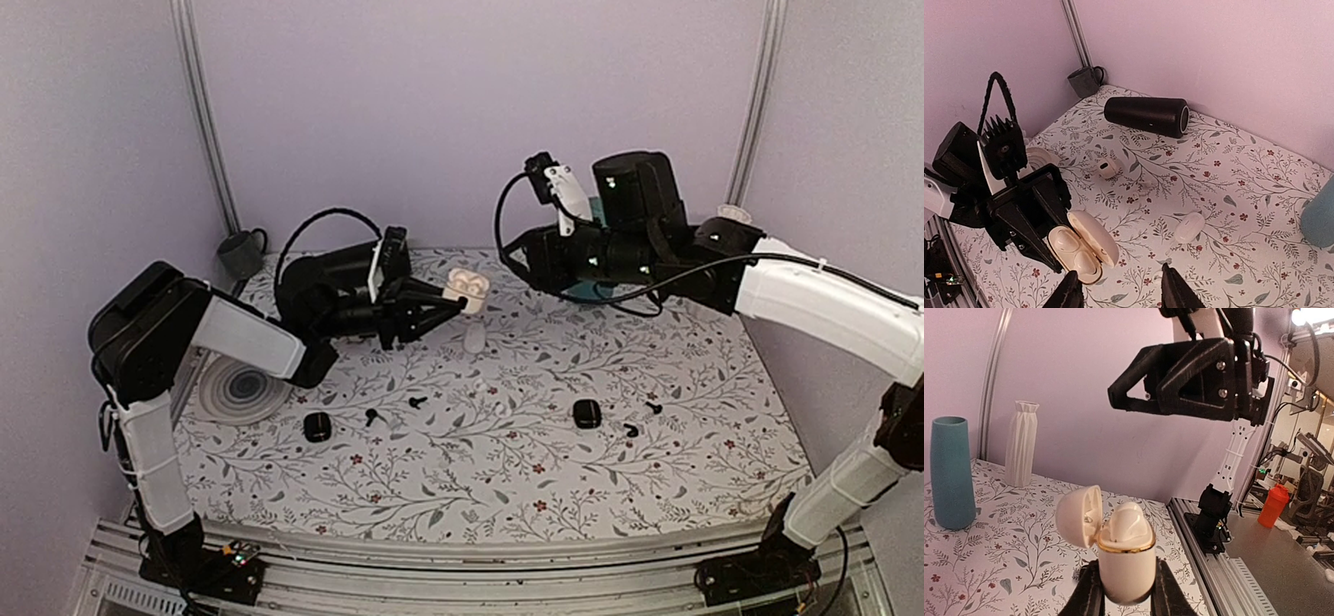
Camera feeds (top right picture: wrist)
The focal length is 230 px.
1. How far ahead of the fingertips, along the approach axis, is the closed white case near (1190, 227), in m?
About 0.238 meters.
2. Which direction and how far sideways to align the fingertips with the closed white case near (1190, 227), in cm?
Right by 12.9 centimeters.
